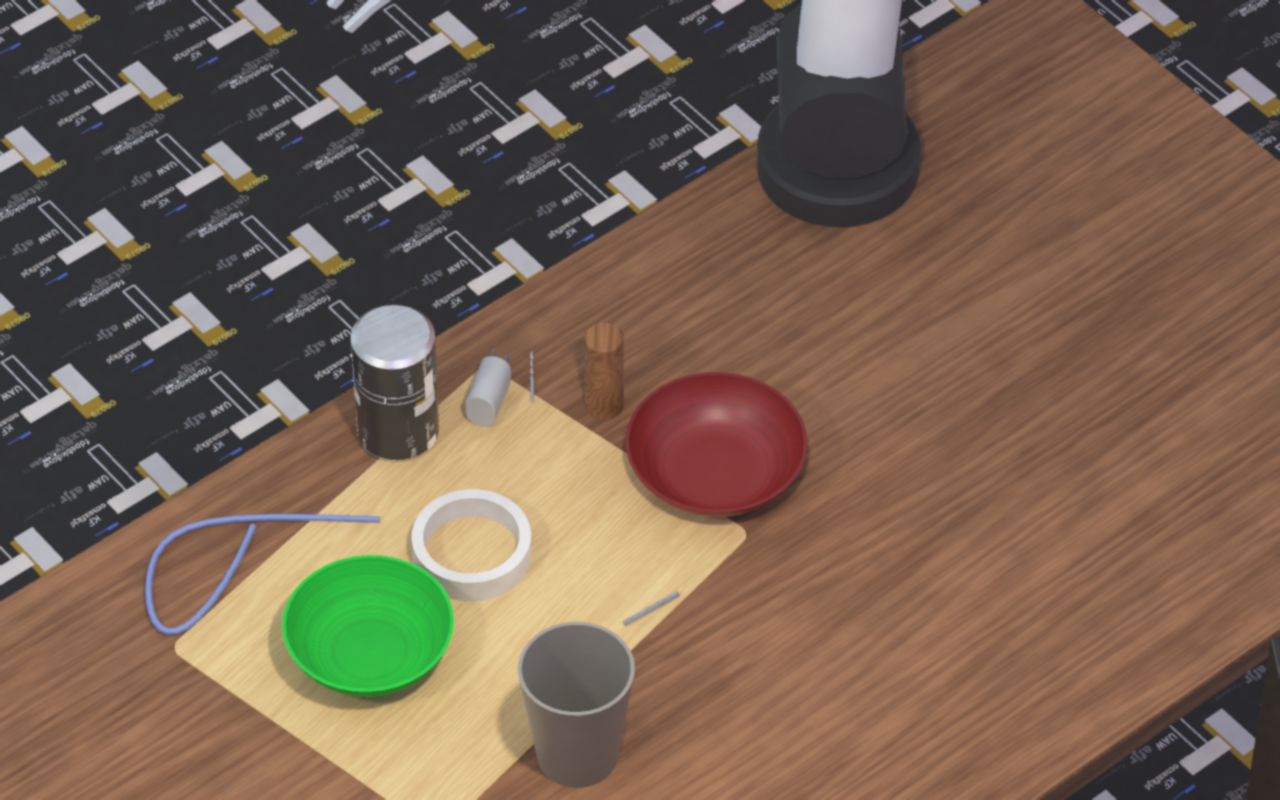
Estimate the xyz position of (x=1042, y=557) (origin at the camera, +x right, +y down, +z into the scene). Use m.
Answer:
(0.317, 0.124, 3.958)

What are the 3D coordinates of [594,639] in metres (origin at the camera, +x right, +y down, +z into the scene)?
(-0.034, 0.180, 3.784)

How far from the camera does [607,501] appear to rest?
3.99 m

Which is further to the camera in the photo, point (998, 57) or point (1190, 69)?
point (1190, 69)

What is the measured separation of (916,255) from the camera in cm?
416.3

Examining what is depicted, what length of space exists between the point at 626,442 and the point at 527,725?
0.27m

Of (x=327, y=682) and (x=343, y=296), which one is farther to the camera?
(x=343, y=296)

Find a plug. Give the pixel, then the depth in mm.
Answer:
(488, 390), 4020 mm

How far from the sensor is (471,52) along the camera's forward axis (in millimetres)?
5404

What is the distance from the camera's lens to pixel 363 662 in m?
3.88

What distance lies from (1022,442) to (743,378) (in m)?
0.23

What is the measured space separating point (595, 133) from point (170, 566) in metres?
1.47

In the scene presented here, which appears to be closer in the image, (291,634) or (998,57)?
(291,634)

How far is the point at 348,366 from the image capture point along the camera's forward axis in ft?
16.80

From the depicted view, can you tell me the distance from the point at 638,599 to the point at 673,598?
2.8 cm

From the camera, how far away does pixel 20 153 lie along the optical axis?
17.420 ft

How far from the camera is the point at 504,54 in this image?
5402 millimetres

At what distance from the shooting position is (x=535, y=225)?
17.202 feet

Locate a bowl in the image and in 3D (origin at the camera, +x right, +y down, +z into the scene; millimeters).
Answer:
(716, 443), at (61, 35, 4026)
